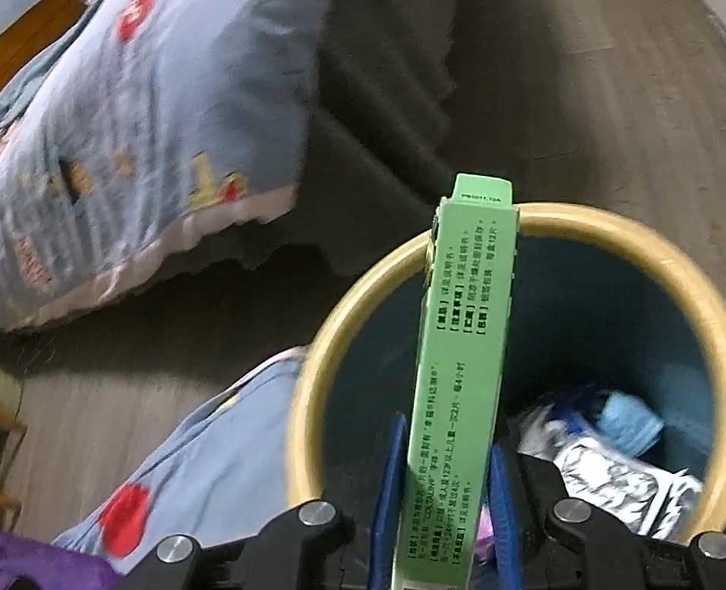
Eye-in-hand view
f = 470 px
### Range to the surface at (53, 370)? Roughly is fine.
It's roughly 1.24m from the lens.

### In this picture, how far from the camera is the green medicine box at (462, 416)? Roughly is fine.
The camera is 0.10m from the green medicine box at (462, 416).

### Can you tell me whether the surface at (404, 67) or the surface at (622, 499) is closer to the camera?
The nearer one is the surface at (622, 499).

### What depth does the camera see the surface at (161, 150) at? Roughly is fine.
The depth is 0.35m.

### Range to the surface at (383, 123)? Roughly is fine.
About 0.43m from the camera.

